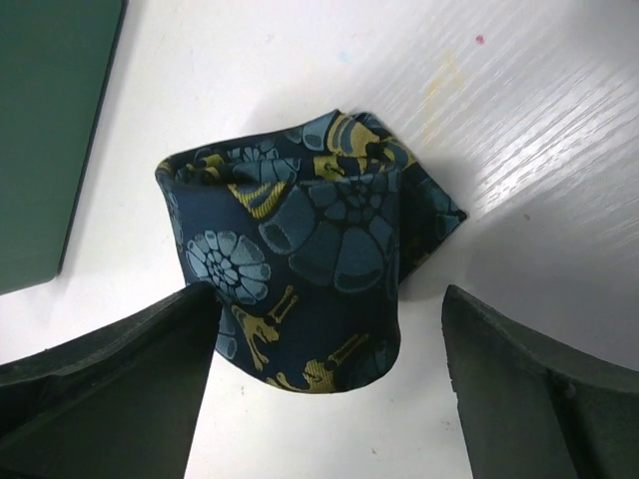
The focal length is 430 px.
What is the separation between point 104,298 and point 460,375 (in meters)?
0.311

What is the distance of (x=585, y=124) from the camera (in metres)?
0.125

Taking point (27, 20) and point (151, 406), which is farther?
point (27, 20)

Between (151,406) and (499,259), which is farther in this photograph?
(499,259)

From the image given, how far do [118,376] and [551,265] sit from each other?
0.128m

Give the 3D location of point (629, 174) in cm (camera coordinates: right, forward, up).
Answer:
(9.0, 12.0, 1.9)

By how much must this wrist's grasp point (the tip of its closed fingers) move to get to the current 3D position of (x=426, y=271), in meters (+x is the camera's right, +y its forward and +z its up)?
(0.039, 0.017, 0.006)

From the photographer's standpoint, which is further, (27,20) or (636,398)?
(27,20)

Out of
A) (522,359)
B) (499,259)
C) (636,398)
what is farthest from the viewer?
(499,259)

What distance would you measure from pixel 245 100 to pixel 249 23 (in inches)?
1.37

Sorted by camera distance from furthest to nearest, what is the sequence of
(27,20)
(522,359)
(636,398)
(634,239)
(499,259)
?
(27,20) > (499,259) > (634,239) > (522,359) > (636,398)

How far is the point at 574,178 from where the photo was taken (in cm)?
12.9

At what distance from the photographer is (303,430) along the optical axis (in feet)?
0.746

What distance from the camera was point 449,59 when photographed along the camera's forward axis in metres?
0.148

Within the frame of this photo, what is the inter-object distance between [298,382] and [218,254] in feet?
0.153

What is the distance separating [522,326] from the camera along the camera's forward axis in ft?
0.329

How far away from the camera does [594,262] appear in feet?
0.424

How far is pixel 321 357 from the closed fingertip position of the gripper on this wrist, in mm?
25

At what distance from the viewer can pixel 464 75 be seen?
14.6cm

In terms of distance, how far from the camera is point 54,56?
259 mm

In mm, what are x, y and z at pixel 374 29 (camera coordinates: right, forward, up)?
(21, 165, 80)

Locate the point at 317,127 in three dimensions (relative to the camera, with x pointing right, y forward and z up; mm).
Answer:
(-1, 177, 46)

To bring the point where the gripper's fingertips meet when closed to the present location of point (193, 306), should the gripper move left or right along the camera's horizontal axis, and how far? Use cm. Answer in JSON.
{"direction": "left", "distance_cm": 3.9}

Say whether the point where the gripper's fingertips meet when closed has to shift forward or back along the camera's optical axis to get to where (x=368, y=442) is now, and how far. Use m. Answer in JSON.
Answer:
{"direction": "forward", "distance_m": 0.051}

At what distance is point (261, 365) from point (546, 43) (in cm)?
13.4

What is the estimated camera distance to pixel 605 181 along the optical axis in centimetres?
12.4

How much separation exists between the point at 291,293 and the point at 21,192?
272 millimetres
